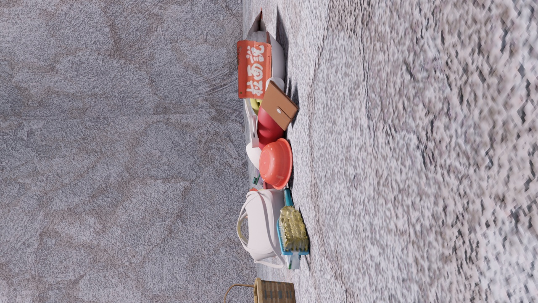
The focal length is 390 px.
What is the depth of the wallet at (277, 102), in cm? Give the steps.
Opposite edges: (269, 80), (285, 130)
Actual span parallel to the image plane ≈ 11.6 cm
Span in the image = √((285 - 269)² + (130 - 80)²) = 52 px
Depth = focal length · actual span / span in the image = 390 · 11.6 / 52 = 87.0 cm
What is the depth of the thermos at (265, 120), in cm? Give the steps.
Opposite edges: (270, 78), (270, 143)
Actual span parallel to the image plane ≈ 16.4 cm
Span in the image = 143 - 78 = 65 px
Depth = focal length · actual span / span in the image = 390 · 16.4 / 65 = 98.4 cm
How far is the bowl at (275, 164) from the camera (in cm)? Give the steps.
Opposite edges: (280, 138), (280, 189)
Actual span parallel to the image plane ≈ 12.9 cm
Span in the image = 189 - 138 = 51 px
Depth = focal length · actual span / span in the image = 390 · 12.9 / 51 = 98.6 cm
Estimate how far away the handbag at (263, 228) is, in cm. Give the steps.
Opposite edges: (264, 189), (266, 265)
Actual span parallel to the image plane ≈ 21.0 cm
Span in the image = √((266 - 264)² + (265 - 189)²) = 76 px
Depth = focal length · actual span / span in the image = 390 · 21.0 / 76 = 107.8 cm
